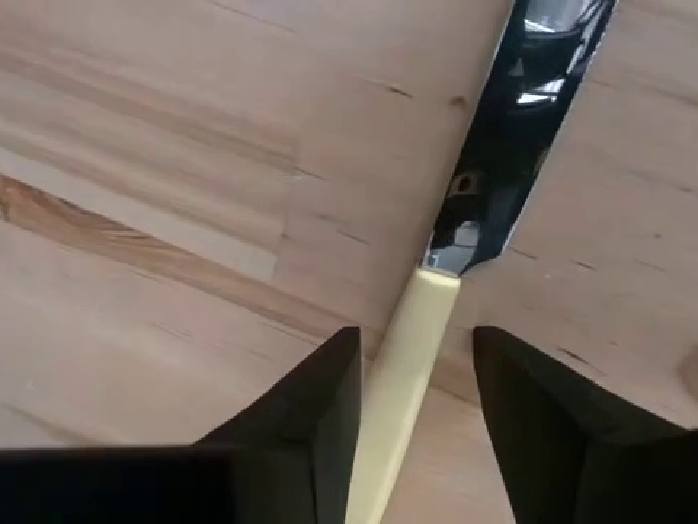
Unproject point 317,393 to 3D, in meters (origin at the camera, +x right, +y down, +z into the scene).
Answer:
(-0.005, 0.020, 0.071)

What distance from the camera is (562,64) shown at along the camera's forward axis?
7.3cm

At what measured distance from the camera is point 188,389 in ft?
0.42

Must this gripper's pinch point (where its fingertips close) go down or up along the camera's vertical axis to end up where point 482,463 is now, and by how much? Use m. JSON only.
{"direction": "down", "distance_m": 0.030}

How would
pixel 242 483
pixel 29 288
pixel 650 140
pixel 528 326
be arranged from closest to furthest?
pixel 242 483
pixel 650 140
pixel 528 326
pixel 29 288

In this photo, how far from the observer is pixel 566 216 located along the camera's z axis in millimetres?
83

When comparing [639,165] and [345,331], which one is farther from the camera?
[345,331]

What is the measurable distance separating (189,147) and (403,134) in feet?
0.14

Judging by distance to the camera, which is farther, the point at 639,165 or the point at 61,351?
the point at 61,351

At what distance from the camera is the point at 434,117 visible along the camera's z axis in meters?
0.08

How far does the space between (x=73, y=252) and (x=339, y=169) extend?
0.237 feet

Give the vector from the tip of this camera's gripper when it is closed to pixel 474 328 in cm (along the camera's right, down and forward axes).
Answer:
(1.0, -0.5, -1.0)

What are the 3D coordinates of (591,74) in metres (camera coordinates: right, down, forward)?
(0.038, -0.030, 0.073)

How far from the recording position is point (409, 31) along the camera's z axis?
0.252ft

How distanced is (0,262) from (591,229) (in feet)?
0.46

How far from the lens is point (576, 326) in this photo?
0.09 m

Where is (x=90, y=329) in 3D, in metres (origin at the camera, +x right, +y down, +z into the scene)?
(-0.069, 0.018, 0.128)

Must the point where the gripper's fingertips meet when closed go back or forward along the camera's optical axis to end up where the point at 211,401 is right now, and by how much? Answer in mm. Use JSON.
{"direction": "forward", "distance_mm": 21}

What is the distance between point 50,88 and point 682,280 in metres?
0.13

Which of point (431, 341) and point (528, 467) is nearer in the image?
point (528, 467)

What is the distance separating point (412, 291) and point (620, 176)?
43mm

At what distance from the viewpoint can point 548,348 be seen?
0.314ft

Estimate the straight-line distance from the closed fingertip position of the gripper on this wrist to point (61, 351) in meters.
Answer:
0.10

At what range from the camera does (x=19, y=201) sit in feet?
0.38

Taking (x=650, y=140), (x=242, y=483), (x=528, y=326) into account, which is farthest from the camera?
(x=528, y=326)

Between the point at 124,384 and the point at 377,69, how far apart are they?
0.11m

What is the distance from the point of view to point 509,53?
0.07m
